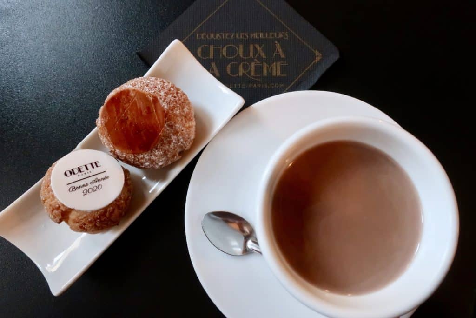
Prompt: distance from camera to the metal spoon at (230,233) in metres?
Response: 0.267 m

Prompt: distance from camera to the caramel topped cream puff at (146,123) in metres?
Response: 0.279 m

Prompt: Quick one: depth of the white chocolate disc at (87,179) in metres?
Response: 0.282 m

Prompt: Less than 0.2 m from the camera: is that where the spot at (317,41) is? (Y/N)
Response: N

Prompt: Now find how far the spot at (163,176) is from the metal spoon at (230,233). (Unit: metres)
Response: 0.056 m

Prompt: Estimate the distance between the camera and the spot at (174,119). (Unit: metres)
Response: 0.282 m

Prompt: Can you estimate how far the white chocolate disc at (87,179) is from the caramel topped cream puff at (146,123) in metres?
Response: 0.045 m

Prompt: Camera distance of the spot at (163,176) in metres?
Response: 0.296 m

